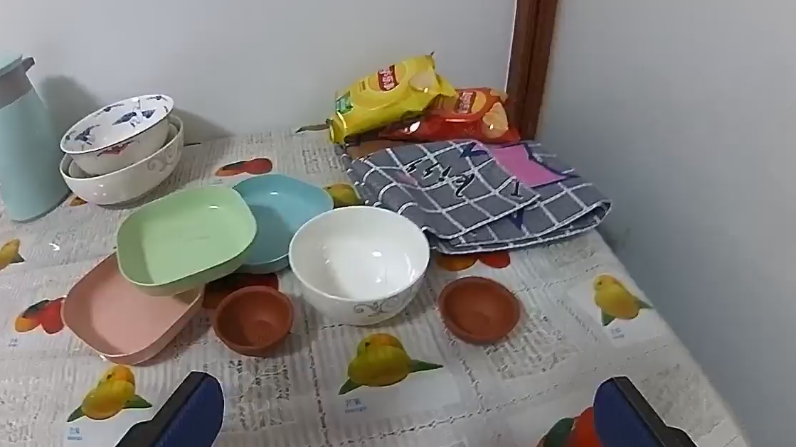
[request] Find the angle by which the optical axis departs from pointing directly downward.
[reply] 51 deg
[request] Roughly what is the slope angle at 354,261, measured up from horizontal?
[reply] 36 deg
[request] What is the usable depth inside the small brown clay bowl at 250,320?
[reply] 22mm
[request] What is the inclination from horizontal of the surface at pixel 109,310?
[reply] 6 deg
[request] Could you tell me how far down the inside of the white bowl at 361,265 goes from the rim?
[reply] 48mm
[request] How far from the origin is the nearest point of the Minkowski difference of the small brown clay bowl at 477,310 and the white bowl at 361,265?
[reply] 19mm
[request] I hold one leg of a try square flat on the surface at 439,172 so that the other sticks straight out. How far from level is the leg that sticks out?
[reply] 68 deg
